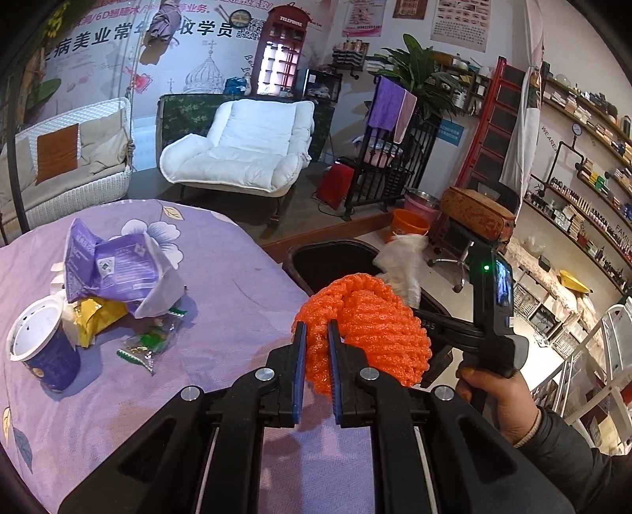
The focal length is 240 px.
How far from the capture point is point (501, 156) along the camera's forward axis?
1329 mm

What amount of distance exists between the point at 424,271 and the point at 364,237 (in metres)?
0.509

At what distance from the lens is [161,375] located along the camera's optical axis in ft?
0.528

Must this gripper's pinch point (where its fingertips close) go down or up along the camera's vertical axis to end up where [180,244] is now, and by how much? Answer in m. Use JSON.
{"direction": "up", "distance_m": 0.065}

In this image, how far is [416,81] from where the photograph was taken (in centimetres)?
151.7

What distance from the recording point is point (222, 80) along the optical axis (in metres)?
1.831

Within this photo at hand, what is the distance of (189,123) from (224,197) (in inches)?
35.48

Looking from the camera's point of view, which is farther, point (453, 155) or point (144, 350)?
point (453, 155)

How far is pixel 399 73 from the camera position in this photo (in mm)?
1587

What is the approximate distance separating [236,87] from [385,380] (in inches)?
104.54

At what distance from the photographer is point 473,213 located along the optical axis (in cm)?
128.0

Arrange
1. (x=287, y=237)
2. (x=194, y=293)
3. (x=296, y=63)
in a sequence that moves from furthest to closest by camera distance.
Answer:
(x=296, y=63) > (x=287, y=237) > (x=194, y=293)

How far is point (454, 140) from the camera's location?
1.719 meters

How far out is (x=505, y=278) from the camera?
0.189 meters

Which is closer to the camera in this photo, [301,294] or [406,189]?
[301,294]

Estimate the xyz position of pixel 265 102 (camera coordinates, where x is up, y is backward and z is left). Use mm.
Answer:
(1247, -1532, 396)

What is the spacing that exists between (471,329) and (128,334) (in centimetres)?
32.9

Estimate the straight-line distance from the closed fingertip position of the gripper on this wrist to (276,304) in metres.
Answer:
0.131

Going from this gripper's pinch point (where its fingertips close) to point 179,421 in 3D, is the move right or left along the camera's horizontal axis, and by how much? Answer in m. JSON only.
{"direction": "left", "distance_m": 0.039}

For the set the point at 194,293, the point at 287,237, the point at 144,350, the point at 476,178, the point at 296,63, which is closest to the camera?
the point at 144,350

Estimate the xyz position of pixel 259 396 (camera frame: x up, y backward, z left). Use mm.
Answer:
(-41, -67, 18)

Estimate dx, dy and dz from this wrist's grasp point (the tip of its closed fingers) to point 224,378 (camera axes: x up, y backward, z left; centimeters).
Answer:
(-5.8, -4.4, 7.6)

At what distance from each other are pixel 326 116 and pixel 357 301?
9.636 ft

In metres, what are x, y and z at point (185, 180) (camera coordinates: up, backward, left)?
(0.426, -1.035, 0.661)

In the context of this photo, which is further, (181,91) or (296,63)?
(296,63)

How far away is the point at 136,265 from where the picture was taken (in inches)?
6.93

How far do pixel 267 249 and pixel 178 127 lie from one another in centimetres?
146.0
